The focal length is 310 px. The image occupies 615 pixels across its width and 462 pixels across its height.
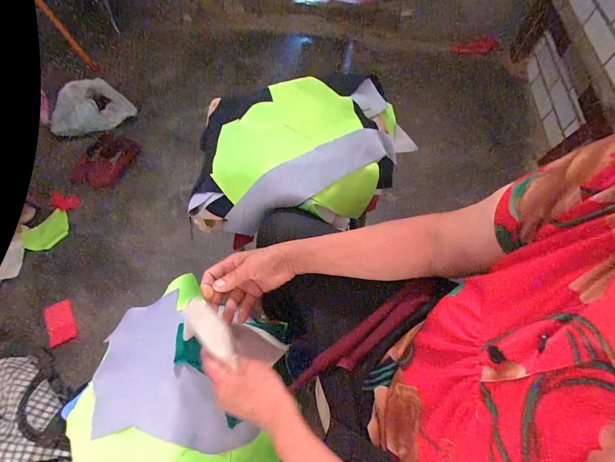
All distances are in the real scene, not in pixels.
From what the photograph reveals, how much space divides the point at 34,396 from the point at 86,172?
28.17 inches

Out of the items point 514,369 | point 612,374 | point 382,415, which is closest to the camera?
point 612,374

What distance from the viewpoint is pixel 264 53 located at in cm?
57.2

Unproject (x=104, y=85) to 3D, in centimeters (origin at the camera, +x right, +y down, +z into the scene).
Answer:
(-88.6, -63.6, 136.1)

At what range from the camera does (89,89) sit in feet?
4.369

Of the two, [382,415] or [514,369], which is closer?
[514,369]

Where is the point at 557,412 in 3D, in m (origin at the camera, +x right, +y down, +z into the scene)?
(0.143, 0.104, 0.173)

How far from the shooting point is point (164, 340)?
51.4cm

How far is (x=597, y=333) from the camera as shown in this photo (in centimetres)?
16.7

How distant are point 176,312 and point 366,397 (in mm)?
349

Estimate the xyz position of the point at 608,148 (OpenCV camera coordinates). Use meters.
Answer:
(0.221, -0.060, 0.225)

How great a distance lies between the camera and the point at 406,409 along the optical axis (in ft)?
1.037

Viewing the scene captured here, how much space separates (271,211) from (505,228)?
0.339 metres

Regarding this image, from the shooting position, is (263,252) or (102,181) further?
(102,181)

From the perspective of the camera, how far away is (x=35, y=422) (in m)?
0.656

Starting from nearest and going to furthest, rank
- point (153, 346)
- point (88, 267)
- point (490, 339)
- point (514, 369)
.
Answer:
point (514, 369)
point (490, 339)
point (153, 346)
point (88, 267)

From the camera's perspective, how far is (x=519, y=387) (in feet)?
0.656

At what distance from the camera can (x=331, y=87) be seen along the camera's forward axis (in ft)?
2.266

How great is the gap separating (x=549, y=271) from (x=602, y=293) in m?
0.041

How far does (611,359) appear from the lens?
0.510 feet

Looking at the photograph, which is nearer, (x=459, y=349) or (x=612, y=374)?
(x=612, y=374)

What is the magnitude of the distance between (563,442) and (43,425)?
0.920 meters

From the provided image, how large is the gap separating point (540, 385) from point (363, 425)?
24.2 centimetres
